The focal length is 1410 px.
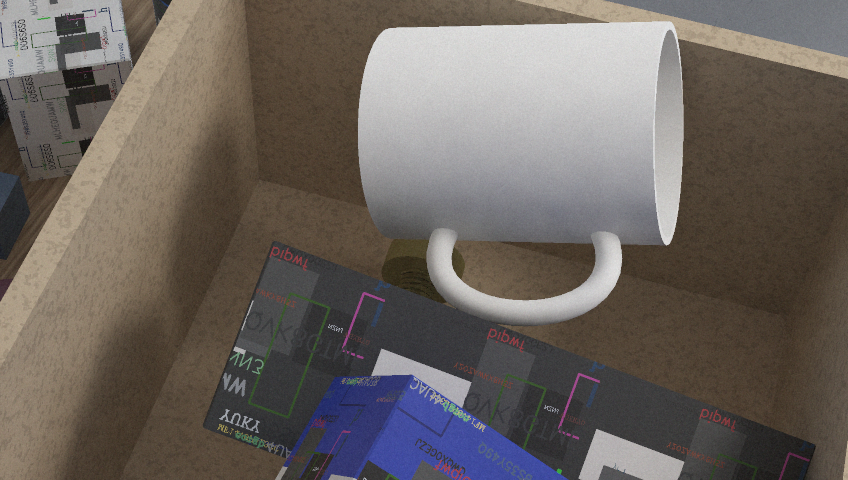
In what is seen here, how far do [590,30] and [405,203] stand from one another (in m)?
0.10

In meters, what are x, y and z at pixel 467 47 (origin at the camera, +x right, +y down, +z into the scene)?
(0.017, -0.074, 0.542)

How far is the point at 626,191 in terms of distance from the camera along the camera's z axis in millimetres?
517

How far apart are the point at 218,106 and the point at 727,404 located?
0.28 m

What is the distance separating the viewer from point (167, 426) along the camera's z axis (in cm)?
64.8

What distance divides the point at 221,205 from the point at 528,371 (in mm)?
224

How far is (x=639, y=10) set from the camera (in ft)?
1.91

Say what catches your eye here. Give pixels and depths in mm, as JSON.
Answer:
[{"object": "box", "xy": [479, 372], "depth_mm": 510}]

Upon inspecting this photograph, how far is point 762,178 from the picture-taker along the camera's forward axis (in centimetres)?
62.5

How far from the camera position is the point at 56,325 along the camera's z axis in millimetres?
511

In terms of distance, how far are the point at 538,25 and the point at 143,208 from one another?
0.17 meters

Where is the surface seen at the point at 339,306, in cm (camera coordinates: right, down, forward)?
(-3.0, 2.4, 50.6)

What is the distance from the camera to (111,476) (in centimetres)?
61.9

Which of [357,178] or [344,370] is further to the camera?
[357,178]

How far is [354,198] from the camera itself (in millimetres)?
724

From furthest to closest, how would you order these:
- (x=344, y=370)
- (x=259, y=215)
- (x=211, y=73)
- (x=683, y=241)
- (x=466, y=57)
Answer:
(x=259, y=215) > (x=683, y=241) > (x=211, y=73) > (x=466, y=57) > (x=344, y=370)

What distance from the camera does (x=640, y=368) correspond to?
677mm

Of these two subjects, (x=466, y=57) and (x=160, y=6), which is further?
(x=160, y=6)
